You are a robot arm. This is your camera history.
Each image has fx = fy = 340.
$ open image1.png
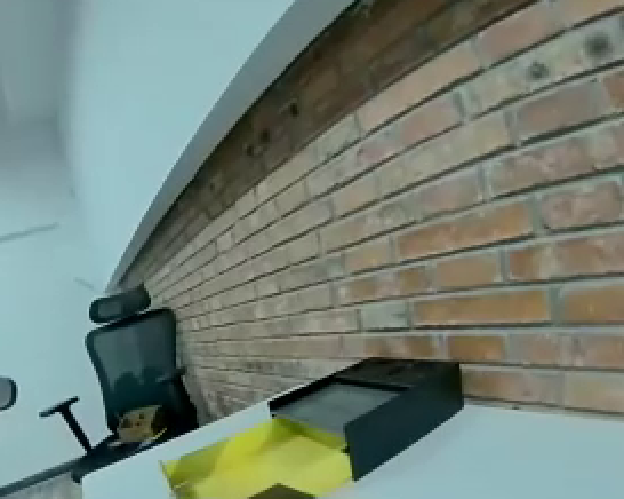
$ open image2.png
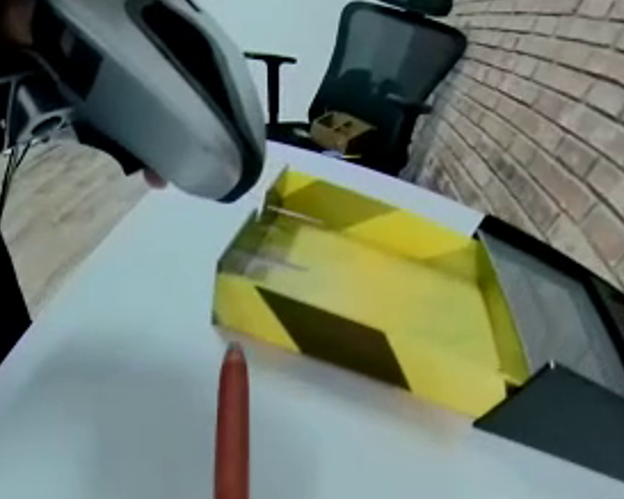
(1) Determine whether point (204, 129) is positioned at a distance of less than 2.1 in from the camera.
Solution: no
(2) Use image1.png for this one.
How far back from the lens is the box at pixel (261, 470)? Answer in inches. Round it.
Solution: I'd say 17 in.
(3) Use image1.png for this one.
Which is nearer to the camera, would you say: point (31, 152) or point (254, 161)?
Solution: Going with point (254, 161).
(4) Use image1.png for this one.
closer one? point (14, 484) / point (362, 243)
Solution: Point (362, 243) is in front.
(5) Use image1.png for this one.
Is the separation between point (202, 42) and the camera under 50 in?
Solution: yes
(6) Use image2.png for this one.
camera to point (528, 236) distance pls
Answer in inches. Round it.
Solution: Roughly 14 in.
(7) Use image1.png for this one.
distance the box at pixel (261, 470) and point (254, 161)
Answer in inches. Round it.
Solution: Roughly 29 in.
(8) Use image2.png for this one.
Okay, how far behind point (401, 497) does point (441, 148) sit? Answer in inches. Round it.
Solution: 44 in.
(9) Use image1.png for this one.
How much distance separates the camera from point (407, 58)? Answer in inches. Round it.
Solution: The camera is 22 in from point (407, 58).
